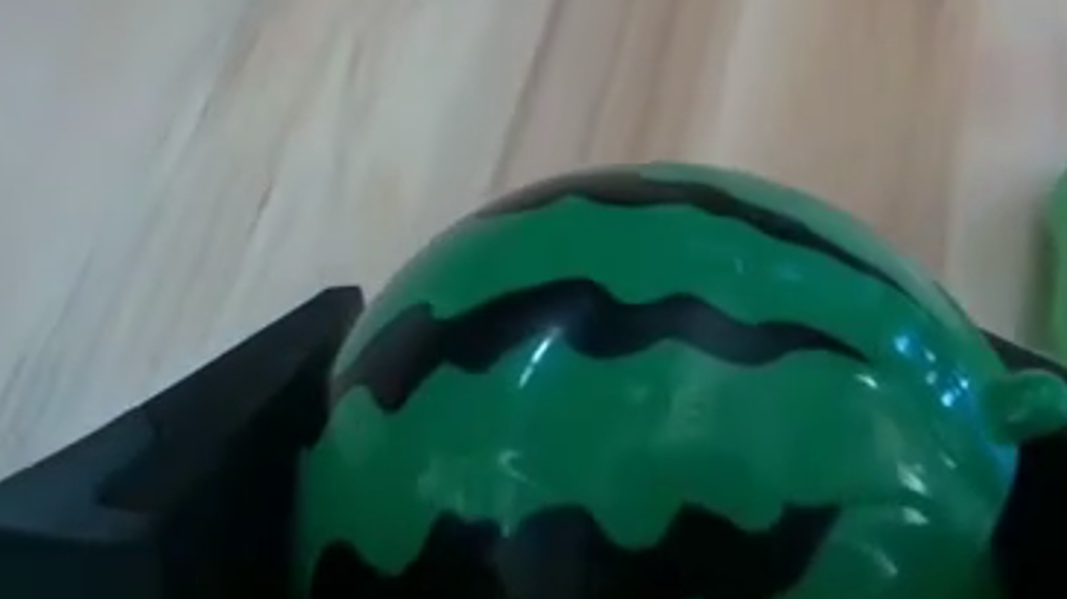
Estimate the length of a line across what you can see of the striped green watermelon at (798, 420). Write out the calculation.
Physical size: about 5.5 cm
Endpoints: (327, 423), (1064, 419)
Apparent size = sqrt((1064 - 327)^2 + (423 - 419)^2) = 737 px
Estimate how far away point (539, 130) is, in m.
0.158
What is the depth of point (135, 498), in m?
0.061
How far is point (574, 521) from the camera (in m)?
0.063
